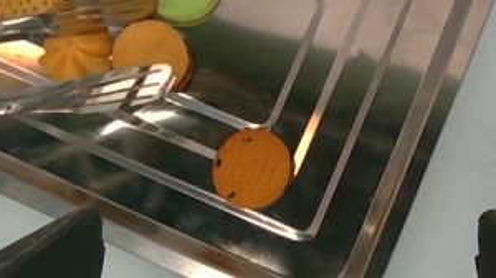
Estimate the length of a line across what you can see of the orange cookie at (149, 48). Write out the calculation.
True span ≈ 4.6 cm
Edges: (117, 37), (192, 63)
Apparent span = sqrt((192 - 117)^2 + (63 - 37)^2) = 79 px
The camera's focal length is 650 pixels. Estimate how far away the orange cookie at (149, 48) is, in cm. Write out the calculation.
Depth = focal length * true span / apparent span = 650 * 4.6 / 79 = 37.8 cm
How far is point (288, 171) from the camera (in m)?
0.344
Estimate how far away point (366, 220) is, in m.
0.341
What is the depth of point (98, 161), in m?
0.358
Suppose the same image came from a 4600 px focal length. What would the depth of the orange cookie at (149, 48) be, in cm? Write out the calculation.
Depth = focal length * true span / apparent span = 4600 * 4.6 / 79 = 267.8 cm
